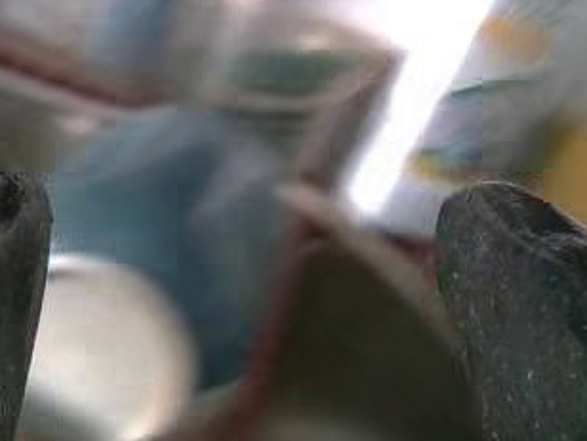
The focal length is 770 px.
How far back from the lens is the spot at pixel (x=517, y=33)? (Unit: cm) 40.6 centimeters
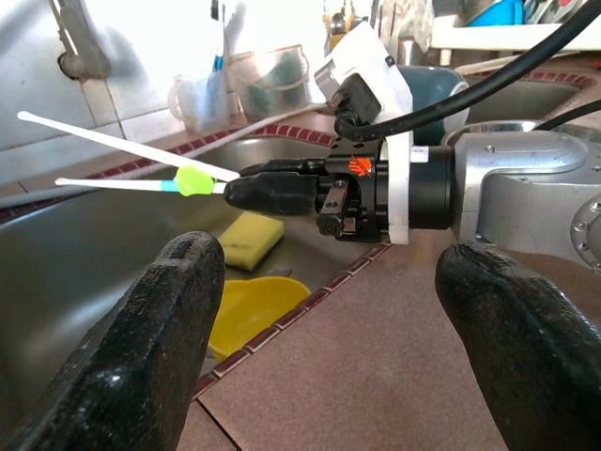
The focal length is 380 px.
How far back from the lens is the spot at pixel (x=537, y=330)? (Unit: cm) 6.5 centimeters
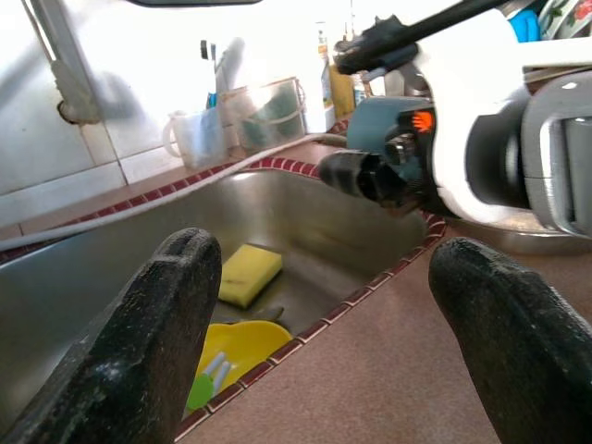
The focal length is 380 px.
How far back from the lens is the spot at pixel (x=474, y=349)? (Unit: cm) 8.1 centimeters
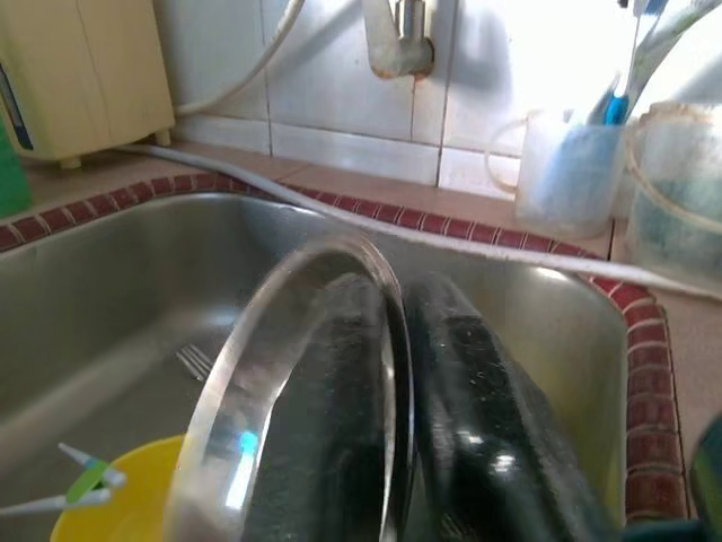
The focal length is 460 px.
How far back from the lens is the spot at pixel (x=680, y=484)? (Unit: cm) 15.2 centimeters
